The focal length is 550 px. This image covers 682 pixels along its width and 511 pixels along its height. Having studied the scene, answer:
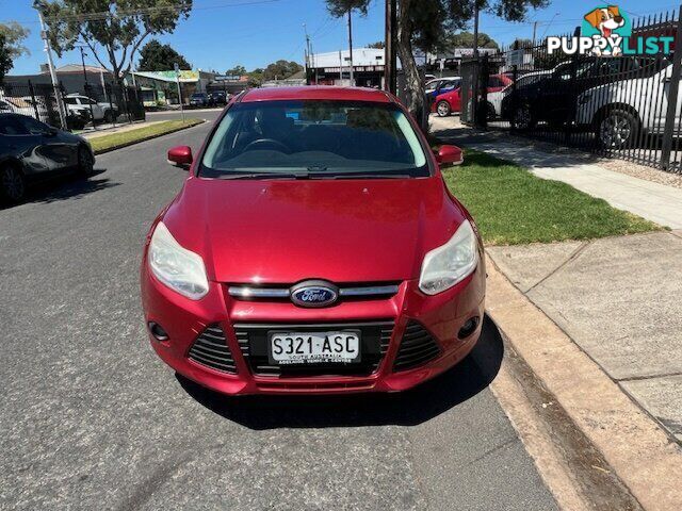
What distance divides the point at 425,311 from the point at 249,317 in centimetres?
80

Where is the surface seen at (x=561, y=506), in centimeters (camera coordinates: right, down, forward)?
(91, 103, 225)

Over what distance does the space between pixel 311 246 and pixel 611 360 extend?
6.25ft

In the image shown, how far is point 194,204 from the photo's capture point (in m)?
3.08

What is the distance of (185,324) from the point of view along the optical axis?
8.33 feet

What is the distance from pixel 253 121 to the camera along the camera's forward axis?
402 cm

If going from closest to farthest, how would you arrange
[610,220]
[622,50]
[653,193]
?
[610,220], [653,193], [622,50]

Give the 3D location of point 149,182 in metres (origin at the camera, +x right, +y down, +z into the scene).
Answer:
(-3.62, -1.38, 10.34)

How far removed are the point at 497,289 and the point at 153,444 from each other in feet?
9.21

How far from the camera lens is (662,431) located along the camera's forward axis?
8.40 feet

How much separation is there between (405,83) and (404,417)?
11911 mm

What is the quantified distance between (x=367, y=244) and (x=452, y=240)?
480 millimetres

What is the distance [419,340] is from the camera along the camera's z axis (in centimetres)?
254

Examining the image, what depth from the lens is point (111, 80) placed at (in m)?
65.9

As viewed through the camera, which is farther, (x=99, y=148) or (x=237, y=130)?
(x=99, y=148)

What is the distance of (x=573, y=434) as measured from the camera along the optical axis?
2668 mm

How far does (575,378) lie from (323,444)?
1.46 meters

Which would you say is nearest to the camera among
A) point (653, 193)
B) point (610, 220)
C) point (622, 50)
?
point (610, 220)

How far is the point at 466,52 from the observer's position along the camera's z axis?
59844 millimetres

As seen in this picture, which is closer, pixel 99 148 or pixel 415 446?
pixel 415 446

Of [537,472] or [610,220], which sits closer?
[537,472]

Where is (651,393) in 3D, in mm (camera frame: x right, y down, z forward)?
(1609, 715, 2828)

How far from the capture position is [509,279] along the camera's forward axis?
445cm
